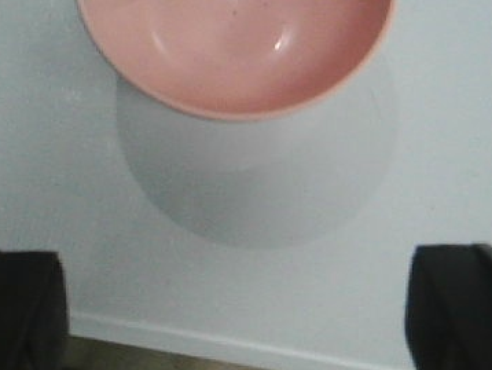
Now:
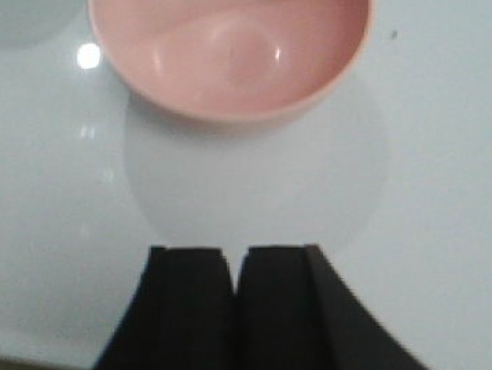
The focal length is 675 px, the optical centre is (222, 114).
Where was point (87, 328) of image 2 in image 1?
[74, 314]
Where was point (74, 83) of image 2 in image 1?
[59, 40]
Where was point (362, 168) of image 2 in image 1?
[364, 151]
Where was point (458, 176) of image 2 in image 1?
[463, 163]
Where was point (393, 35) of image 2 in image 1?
out of view
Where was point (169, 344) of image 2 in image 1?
on the gripper
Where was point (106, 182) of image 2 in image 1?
[94, 157]
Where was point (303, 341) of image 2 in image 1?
on the gripper
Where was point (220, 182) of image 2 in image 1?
[214, 161]
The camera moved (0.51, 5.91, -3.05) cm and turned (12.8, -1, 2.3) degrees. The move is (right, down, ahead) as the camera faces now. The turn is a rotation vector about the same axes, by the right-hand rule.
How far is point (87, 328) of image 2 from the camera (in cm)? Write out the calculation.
Match in image 1: (74, 314)
Lens distortion: small
Corrected for the turn = (74, 314) rotated by (-12.8, 1, -2.3) degrees = (84, 498)
Shift in y = 498 − 328 = 170 px
Pixels from centre = 498 − 114 = 384 px
Depth = (focal length × move down − pixels from centre × move ahead) ÷ shift = (675 × 5.91 − 384 × (-3.05)) ÷ 170 = (3989.25 − (-1171.2)) ÷ 170 = 5160.45 ÷ 170 = 30.4 cm
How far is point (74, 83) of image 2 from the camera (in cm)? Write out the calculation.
Match in image 1: (59, 40)
Lens distortion: small
Corrected for the turn = (59, 40) rotated by (-12.8, 1, -2.3) degrees = (71, 198)
Shift in y = 198 − 83 = 115 px
Pixels from centre = 198 − 114 = 84 px
Depth = (focal length × move down − pixels from centre × move ahead) ÷ shift = (675 × 5.91 − 84 × (-3.05)) ÷ 115 = (3989.25 − (-256.2)) ÷ 115 = 4245.45 ÷ 115 = 36.9 cm
